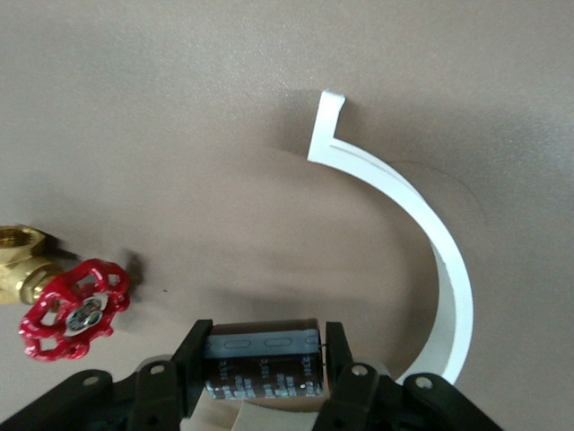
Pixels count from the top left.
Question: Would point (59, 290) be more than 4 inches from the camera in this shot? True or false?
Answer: true

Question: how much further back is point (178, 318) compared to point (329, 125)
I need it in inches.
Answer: 2.2 inches

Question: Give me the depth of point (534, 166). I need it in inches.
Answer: 5.7 inches

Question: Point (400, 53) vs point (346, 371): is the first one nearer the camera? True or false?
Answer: false

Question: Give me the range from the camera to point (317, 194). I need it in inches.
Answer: 6.3 inches

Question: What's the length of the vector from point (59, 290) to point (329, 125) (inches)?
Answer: 5.2 inches

